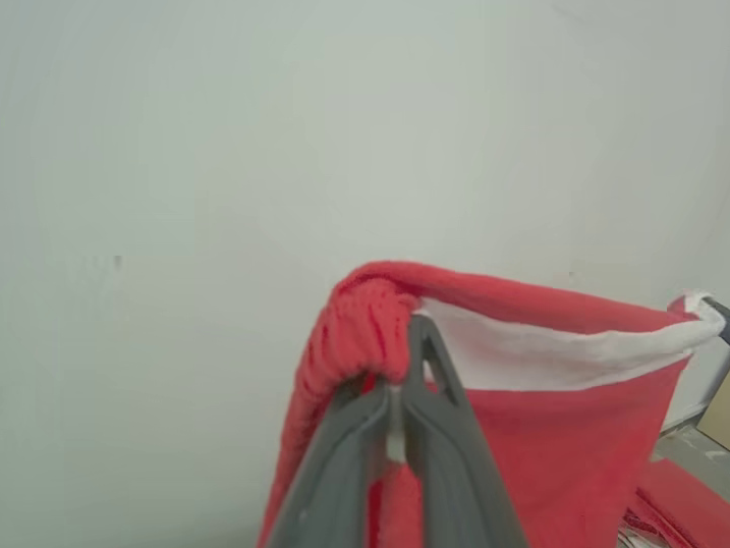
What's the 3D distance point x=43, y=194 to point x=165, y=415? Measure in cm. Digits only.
21.3
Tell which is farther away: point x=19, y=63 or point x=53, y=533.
point x=53, y=533
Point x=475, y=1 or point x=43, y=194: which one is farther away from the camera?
point x=475, y=1
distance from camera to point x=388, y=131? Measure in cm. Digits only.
44.9
